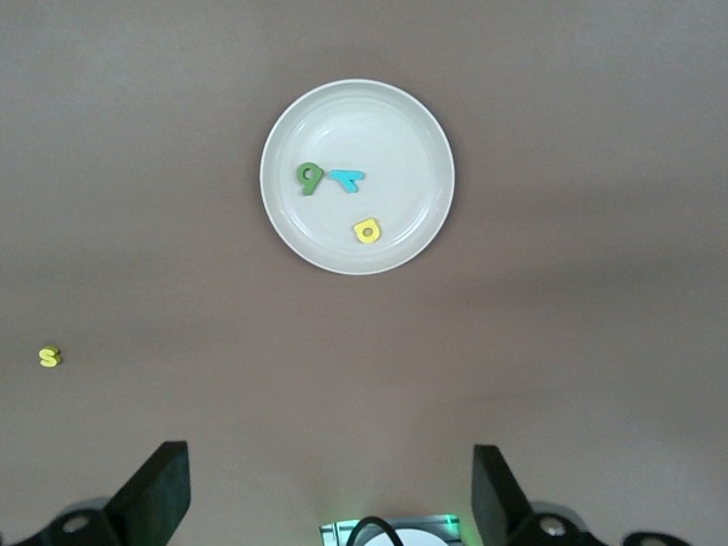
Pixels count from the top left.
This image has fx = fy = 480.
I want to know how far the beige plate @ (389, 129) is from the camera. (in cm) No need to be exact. 49 centimetres.
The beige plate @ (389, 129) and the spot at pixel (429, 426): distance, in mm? 371 millimetres.
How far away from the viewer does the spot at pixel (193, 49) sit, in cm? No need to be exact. 48 centimetres.
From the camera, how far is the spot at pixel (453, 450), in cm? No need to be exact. 63 centimetres.
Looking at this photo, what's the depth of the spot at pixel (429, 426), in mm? 618 millimetres.
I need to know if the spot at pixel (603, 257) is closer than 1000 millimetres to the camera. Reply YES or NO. YES.
